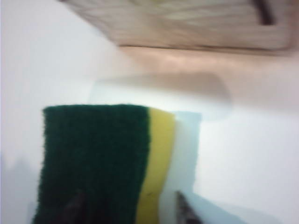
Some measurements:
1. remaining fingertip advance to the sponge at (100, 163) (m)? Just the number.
0.007
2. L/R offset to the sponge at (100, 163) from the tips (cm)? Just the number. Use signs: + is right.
-1.5
